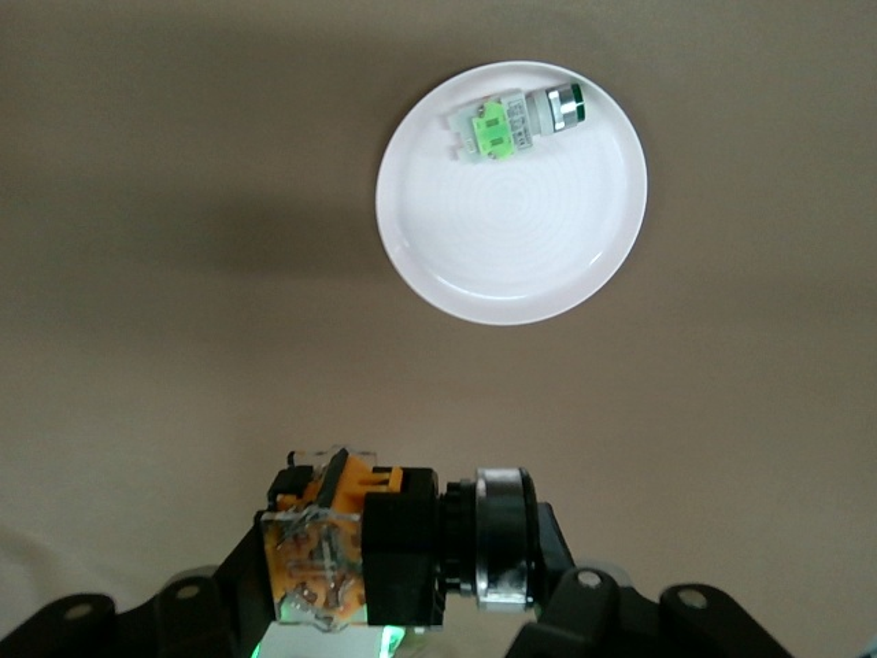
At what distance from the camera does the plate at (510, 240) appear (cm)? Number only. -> 39.1
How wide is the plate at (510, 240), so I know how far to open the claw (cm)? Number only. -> 18.1
